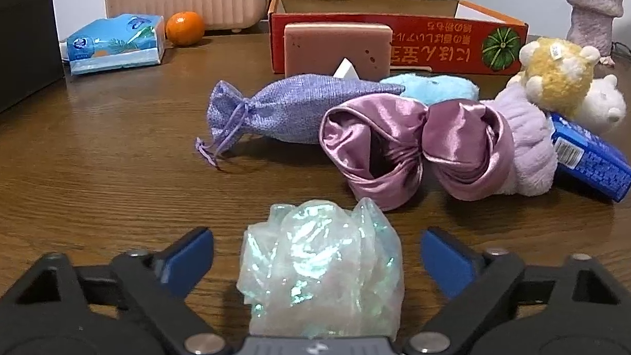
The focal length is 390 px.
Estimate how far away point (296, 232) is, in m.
0.124
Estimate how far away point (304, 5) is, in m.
0.606
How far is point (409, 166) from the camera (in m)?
0.211
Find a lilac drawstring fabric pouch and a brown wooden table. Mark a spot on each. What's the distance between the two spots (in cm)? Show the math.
Lilac drawstring fabric pouch: pixel (300, 112), depth ≈ 23.6 cm
Brown wooden table: pixel (63, 183), depth ≈ 23.0 cm
Difference across the image ≈ 17.7 cm
Depth difference = 23.6 - 23.0 = 0.6 cm
Straight-line distance = √(difference across the image² + depth difference²) = √(17.7² + 0.6²) = 17.7 cm
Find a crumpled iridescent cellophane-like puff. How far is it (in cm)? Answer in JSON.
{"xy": [321, 280], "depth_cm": 11.0}
